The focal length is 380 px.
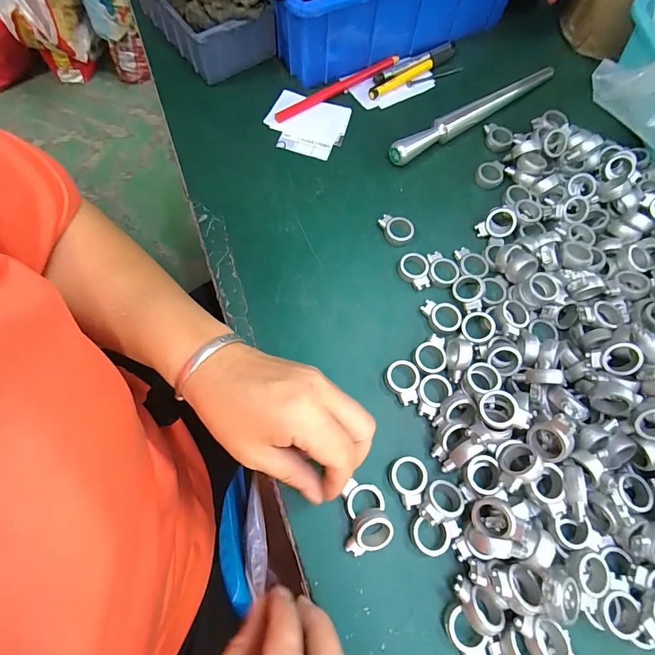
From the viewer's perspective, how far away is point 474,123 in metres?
0.39

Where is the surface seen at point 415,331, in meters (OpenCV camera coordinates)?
(0.074, 0.003, 0.317)

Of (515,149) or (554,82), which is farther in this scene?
(554,82)

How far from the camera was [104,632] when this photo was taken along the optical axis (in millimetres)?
175

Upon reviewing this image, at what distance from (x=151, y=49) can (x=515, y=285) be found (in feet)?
1.60

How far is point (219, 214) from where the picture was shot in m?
0.35

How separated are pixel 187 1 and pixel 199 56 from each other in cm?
5.8

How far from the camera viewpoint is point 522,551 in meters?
0.23

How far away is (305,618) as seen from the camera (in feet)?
0.69

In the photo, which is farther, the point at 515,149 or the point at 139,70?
the point at 139,70

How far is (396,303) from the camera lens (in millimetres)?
327

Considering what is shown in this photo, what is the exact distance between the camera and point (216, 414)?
0.21 m

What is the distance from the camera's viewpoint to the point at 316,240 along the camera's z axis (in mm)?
338

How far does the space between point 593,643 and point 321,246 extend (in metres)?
0.34

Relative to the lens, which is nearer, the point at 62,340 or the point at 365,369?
the point at 62,340

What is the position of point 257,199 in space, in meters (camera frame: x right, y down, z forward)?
(-0.067, -0.121, 0.356)

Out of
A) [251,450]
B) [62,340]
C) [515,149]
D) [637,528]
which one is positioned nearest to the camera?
[62,340]

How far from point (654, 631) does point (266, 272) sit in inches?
14.05

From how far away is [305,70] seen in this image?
1.355ft

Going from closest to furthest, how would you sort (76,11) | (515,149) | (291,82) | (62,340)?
(62,340) < (515,149) < (291,82) < (76,11)

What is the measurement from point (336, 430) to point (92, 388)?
129mm

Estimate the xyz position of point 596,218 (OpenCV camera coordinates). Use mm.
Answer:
(259, -105, 361)

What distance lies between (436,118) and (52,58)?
1775 millimetres
